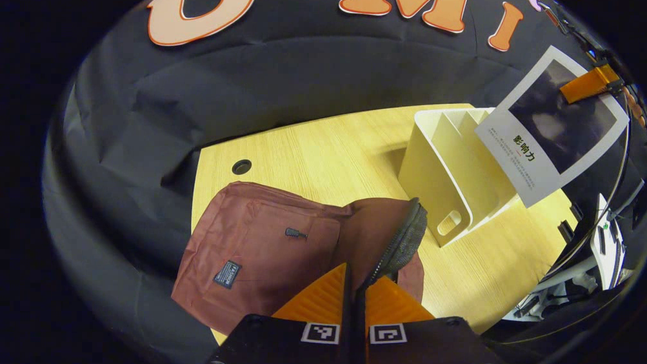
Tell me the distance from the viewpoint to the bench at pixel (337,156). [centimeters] It's about 55.8 centimeters away.
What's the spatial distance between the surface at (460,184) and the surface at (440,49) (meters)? My estimate is 0.472 meters.
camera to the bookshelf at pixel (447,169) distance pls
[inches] That's 12.1 inches.
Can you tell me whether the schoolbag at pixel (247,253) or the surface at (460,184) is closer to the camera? The schoolbag at pixel (247,253), I think.
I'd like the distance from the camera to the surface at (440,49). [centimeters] Roughly 42.3 centimeters from the viewpoint.
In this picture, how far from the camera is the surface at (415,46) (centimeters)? The depth is 41.3 centimeters.
